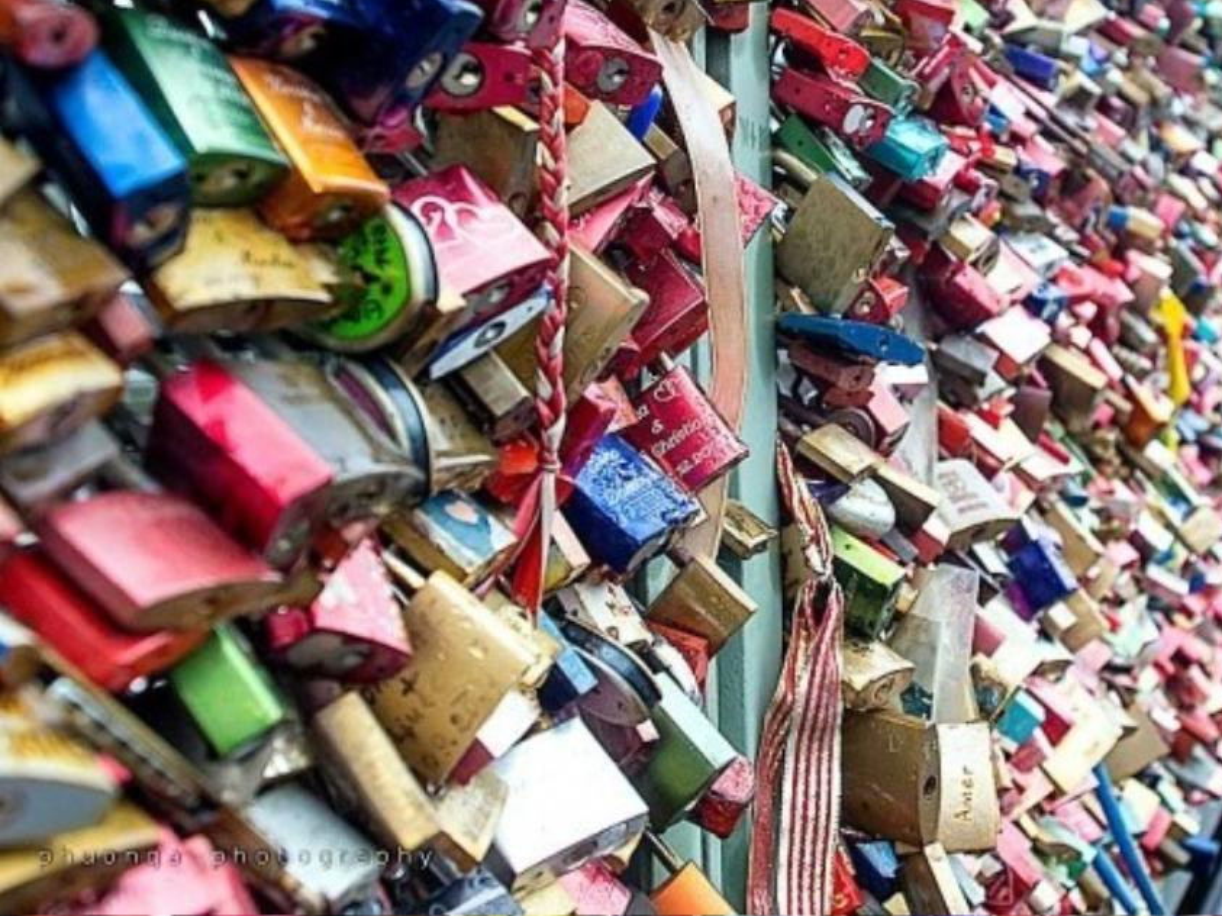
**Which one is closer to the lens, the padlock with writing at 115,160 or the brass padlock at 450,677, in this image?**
The padlock with writing is closer to the camera.

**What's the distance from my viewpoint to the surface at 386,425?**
Roughly 58.5 centimeters.

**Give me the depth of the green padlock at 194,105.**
About 54.3 centimeters.

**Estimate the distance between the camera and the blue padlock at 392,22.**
The camera is 58.6 centimeters from the blue padlock at 392,22.

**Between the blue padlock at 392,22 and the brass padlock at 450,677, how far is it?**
About 13.1 centimeters, straight-line.

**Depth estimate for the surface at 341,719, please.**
Estimated at 59.1 centimeters.

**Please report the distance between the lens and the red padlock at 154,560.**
Estimated at 52.9 centimeters.

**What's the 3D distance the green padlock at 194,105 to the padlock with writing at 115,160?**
Looks like 2.3 centimeters.

